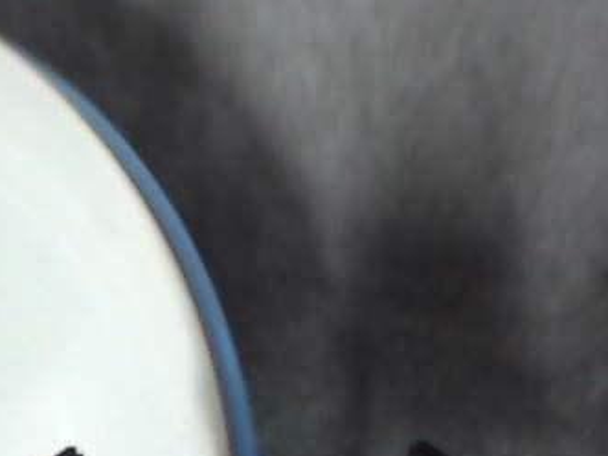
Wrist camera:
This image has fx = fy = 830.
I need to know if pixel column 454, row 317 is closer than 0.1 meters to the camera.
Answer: No
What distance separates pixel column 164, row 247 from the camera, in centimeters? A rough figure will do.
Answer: 13
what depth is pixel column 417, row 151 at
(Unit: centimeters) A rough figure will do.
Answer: 15
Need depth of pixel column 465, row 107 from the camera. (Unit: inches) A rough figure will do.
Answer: 6
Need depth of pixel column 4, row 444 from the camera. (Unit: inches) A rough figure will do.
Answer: 6
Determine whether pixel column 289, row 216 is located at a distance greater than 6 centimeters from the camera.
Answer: Yes
